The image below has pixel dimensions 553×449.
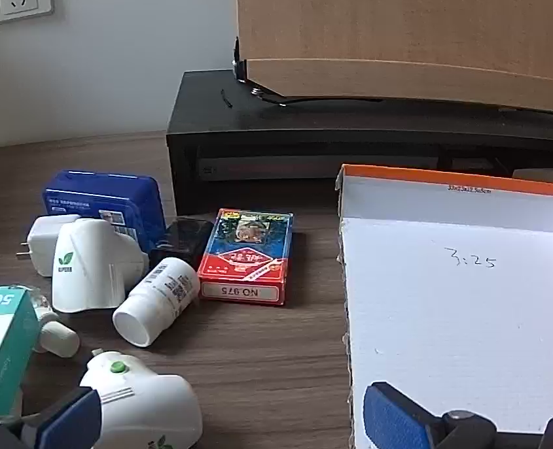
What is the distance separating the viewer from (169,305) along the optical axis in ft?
0.942

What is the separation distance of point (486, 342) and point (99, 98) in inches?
19.80

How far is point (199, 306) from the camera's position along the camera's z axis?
32.0 centimetres

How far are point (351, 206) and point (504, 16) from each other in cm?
26.3

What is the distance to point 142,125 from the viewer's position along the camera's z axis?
0.587 metres

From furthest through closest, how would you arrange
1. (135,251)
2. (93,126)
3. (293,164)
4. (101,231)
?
(93,126), (293,164), (135,251), (101,231)

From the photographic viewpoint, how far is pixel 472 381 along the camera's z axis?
0.263m

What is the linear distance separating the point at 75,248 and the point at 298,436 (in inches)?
6.79

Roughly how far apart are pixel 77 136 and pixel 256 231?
1.133ft

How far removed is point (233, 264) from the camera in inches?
12.93

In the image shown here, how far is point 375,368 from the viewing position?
274 mm

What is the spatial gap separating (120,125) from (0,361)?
1.402ft

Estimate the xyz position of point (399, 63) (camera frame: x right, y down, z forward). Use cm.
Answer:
(11.4, -14.8, 42.1)

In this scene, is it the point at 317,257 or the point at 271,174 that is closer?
the point at 317,257

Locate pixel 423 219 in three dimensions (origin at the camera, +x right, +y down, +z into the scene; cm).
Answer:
(12.5, -0.6, 40.4)

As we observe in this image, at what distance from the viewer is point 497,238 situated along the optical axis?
38.8cm

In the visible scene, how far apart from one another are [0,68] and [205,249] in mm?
410

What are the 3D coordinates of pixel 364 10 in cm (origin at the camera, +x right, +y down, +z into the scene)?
(8.3, -19.9, 41.7)

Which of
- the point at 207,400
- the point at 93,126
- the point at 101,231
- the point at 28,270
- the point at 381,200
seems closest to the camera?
the point at 207,400

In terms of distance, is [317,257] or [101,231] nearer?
[101,231]

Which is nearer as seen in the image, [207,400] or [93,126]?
[207,400]

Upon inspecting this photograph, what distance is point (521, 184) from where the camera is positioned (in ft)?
1.258

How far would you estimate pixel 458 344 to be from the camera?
0.947 feet
